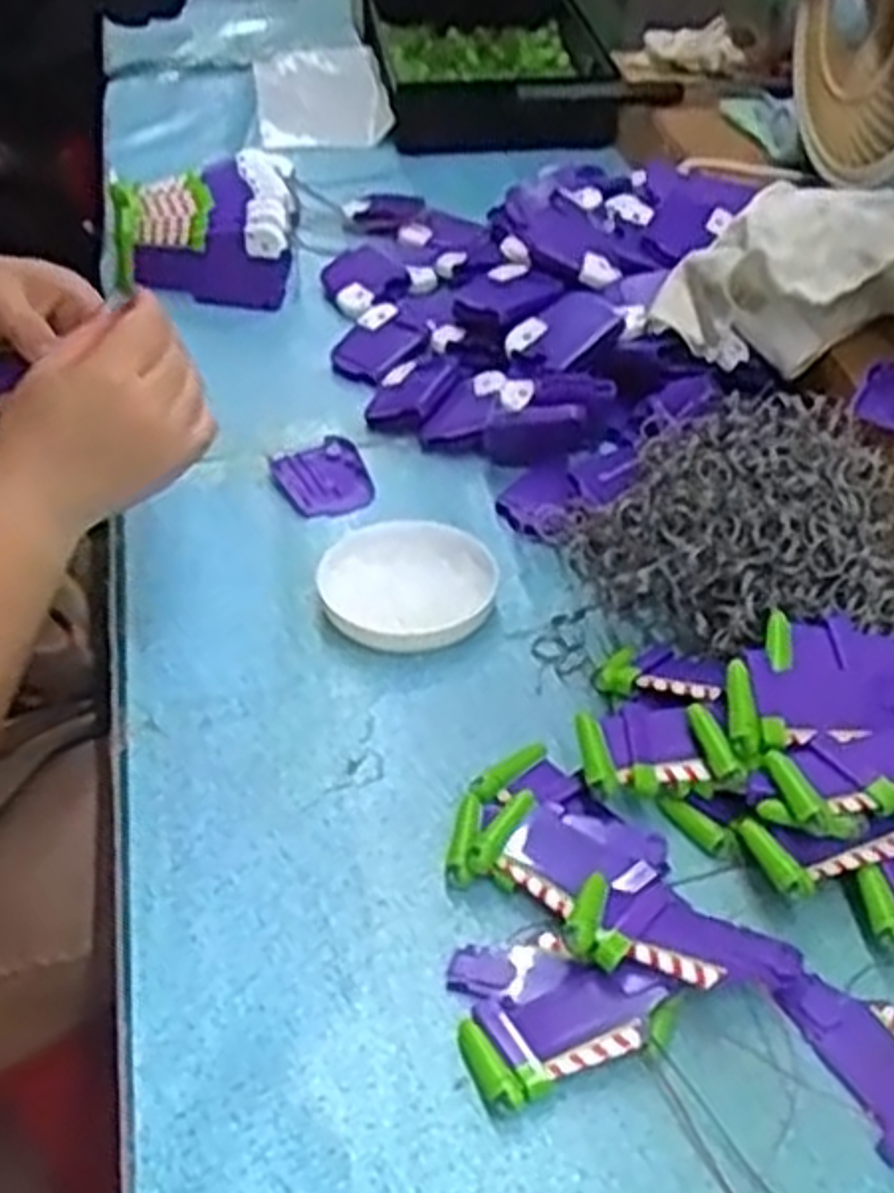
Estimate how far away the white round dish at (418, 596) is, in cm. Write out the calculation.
Opposite edges: (314, 585), (498, 585)
Actual span: about 9.4 cm
Span in the image = 498 - 314 = 184 px
Focal length: about 1290 px
Distance from the camera = focal length * actual span / span in the image = 1290 * 9.4 / 184 = 65.9 cm
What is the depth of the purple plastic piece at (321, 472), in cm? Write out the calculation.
Opposite edges: (280, 495), (365, 463)
Actual span: about 5.3 cm
Span in the image = sqrt((365 - 280)^2 + (495 - 463)^2) = 91 px
Distance from the camera = focal length * actual span / span in the image = 1290 * 5.3 / 91 = 75.1 cm
